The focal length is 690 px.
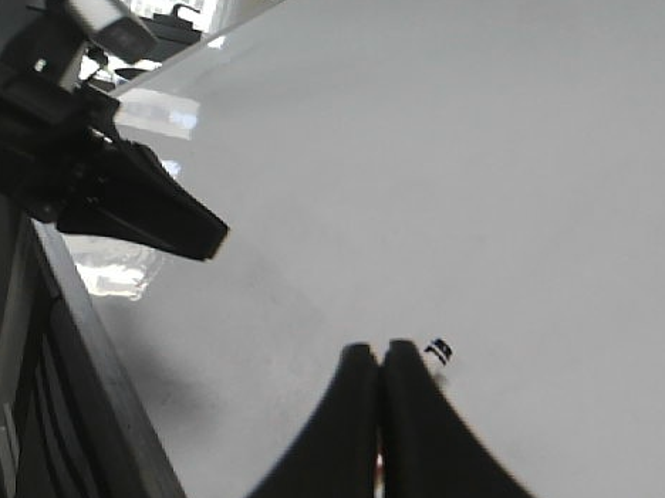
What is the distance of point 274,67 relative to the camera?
82.1cm

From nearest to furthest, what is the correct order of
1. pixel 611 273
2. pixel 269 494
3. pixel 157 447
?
pixel 269 494, pixel 611 273, pixel 157 447

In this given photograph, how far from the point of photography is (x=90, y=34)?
1.223 ft

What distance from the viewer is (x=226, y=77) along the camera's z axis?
85.5cm

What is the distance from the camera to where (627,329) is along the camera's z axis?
379 millimetres

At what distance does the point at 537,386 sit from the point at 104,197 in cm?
24.9

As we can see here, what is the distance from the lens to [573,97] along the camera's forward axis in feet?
1.80

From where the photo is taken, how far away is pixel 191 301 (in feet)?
1.79

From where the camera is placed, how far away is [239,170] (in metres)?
0.67

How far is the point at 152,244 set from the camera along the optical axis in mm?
370

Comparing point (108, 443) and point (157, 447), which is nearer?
point (157, 447)

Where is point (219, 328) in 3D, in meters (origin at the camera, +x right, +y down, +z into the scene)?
(-0.080, 0.056, 0.511)

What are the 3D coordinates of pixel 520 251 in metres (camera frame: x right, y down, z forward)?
(0.124, 0.002, 0.450)

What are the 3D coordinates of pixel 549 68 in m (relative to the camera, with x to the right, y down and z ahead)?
(0.190, -0.158, 0.591)

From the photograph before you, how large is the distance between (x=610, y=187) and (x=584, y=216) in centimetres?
3.0

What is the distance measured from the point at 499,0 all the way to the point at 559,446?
0.53 m

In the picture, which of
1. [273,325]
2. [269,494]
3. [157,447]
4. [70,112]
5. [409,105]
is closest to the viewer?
[269,494]

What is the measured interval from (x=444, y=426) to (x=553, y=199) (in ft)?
1.36

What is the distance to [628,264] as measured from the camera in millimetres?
409

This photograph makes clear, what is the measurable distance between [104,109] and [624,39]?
0.43 meters

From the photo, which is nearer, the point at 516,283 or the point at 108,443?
the point at 516,283

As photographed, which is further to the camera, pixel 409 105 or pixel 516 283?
pixel 409 105

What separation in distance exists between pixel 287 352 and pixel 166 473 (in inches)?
3.92
